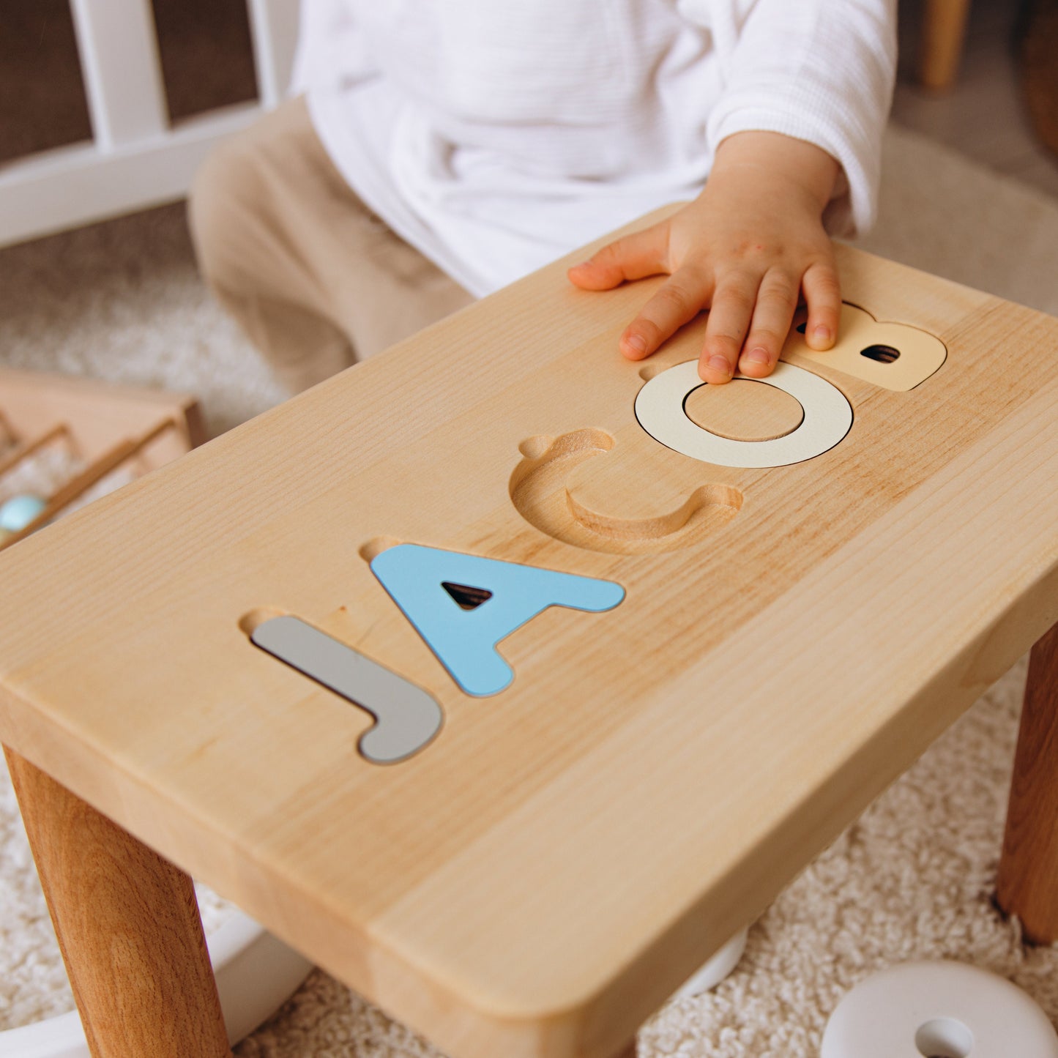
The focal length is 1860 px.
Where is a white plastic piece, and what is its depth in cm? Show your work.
Location: (744, 453)
Endpoints: (636, 415), (851, 423)
Apparent size = sqrt((851 - 636)^2 + (423 - 415)^2) = 215 px
Physical size: about 7.3 cm
Distance = focal length * physical size / apparent size = 1860 * 7.3 / 215 = 63.2 cm
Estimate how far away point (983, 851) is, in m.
0.794
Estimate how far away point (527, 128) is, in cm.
86.6
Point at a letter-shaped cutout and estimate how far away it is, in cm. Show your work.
Location: (484, 618)
Endpoints: (390, 597), (613, 608)
Apparent size = sqrt((613 - 390)^2 + (608 - 597)^2) = 223 px
Physical size: about 6.7 cm
Distance = focal length * physical size / apparent size = 1860 * 6.7 / 223 = 55.9 cm
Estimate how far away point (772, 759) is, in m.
0.511
